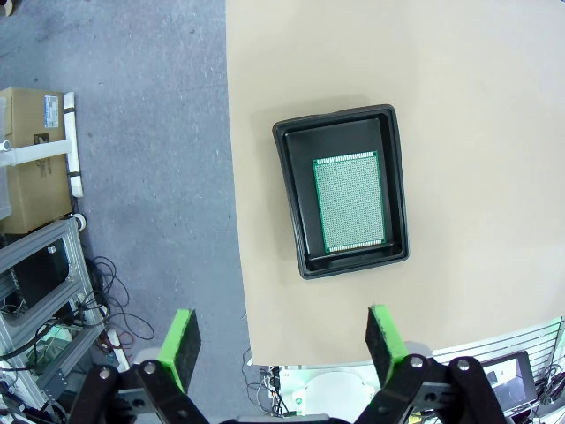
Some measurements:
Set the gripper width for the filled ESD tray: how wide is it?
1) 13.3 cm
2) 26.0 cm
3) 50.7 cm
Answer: 1) 13.3 cm
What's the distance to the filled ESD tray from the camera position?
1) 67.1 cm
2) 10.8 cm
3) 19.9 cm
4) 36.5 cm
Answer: 4) 36.5 cm
